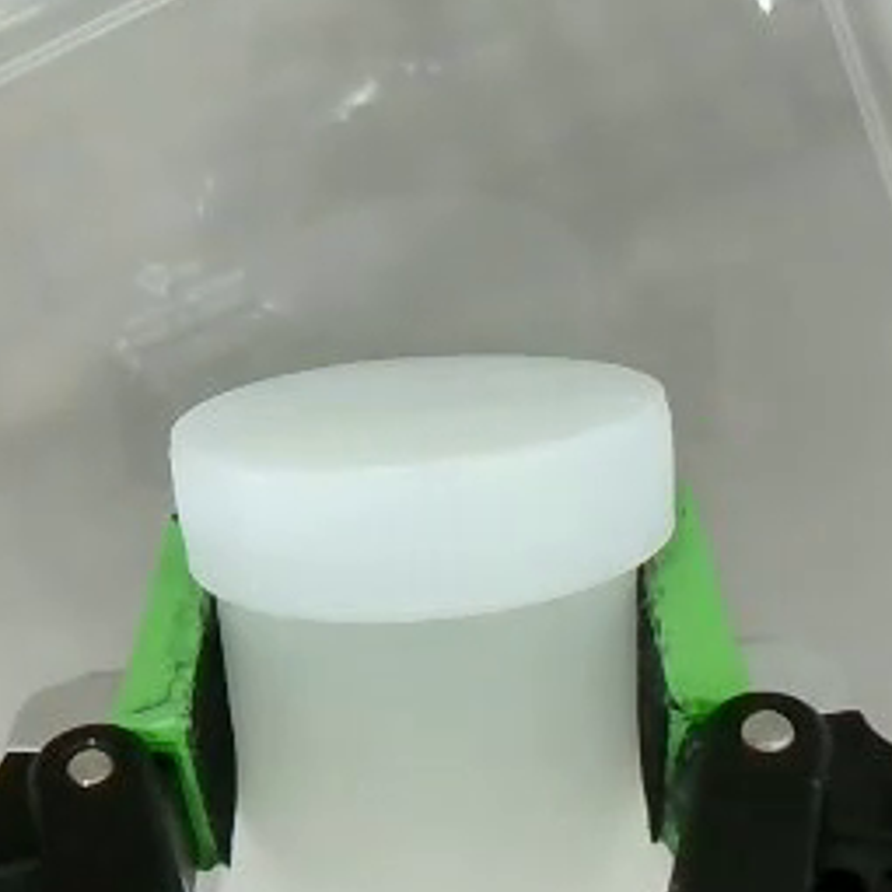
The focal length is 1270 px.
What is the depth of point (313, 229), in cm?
15.9
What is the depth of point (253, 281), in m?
0.161
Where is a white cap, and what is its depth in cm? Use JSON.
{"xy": [432, 487], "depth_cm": 11.6}
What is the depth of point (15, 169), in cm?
15.7
